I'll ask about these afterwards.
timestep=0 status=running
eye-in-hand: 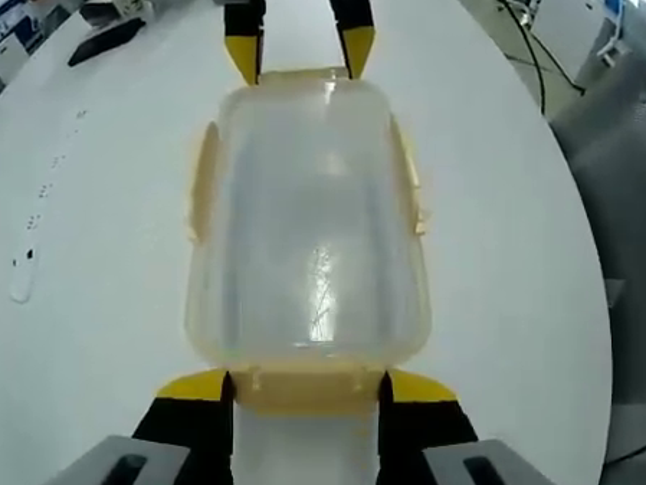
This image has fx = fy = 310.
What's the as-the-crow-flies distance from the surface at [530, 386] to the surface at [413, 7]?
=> 0.534 m
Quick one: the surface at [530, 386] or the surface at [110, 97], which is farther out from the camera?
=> the surface at [110, 97]
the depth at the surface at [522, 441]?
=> 0.153 m
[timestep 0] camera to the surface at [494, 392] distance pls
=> 0.171 m
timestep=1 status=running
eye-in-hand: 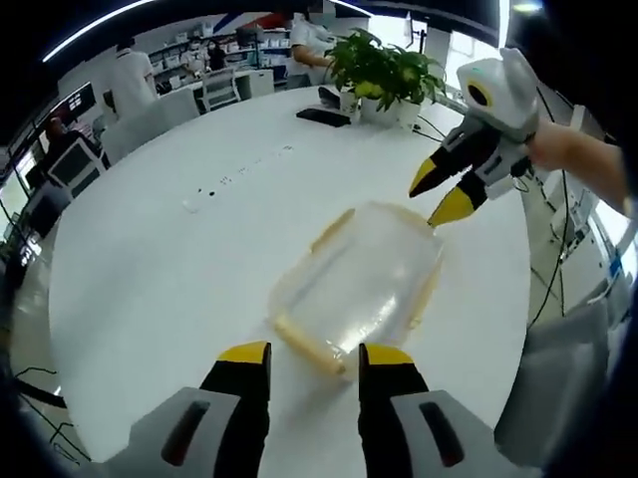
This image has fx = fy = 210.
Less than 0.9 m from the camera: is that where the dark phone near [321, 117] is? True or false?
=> true
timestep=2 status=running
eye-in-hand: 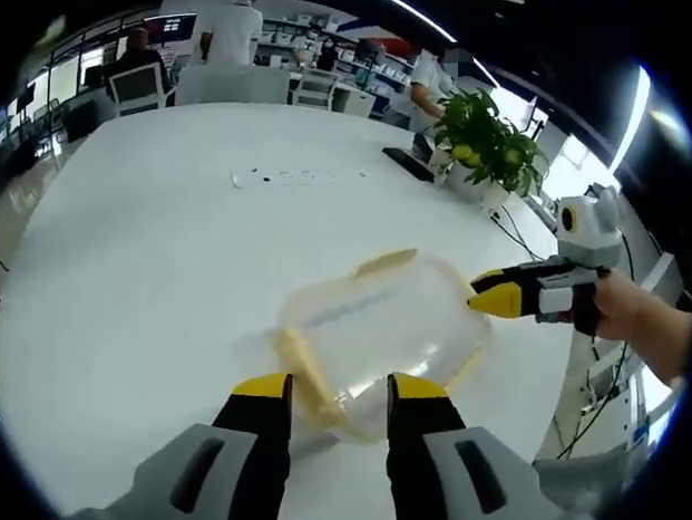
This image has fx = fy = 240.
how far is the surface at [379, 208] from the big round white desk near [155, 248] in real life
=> 0.342 m
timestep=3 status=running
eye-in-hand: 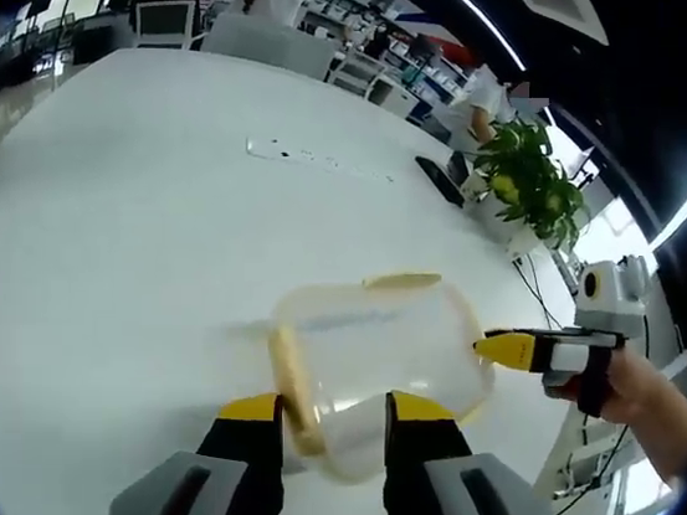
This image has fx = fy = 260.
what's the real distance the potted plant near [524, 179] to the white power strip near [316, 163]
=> 0.489 m
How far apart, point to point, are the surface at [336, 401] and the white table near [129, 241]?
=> 0.208 m
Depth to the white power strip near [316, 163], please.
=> 0.371 m
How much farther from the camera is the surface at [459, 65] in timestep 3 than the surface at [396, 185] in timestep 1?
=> 3.515 m
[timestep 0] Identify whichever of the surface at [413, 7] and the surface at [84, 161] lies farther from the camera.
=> the surface at [413, 7]
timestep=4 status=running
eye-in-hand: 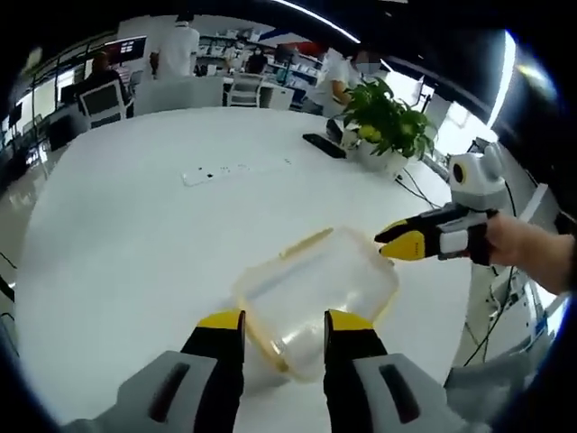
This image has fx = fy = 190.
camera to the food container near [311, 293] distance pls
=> 0.234 m
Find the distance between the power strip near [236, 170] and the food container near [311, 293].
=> 0.287 m
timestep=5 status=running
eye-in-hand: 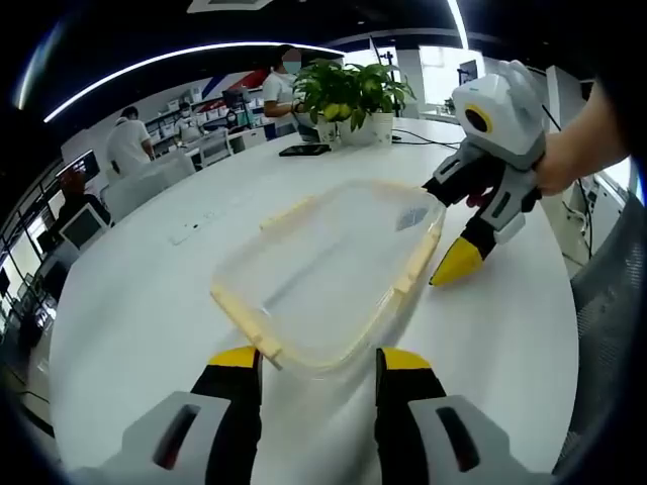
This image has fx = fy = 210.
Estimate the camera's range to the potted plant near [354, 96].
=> 0.504 m
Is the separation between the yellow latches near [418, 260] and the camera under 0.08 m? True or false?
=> false
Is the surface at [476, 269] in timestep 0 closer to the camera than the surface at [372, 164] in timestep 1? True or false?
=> true
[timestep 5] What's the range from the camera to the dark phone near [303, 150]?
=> 0.636 m
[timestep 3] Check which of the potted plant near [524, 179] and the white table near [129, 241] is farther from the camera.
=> the potted plant
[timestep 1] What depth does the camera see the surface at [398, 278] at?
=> 0.252 m
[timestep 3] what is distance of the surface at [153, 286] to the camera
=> 0.156 m
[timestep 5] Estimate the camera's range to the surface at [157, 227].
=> 0.399 m
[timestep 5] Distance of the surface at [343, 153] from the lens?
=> 0.575 m
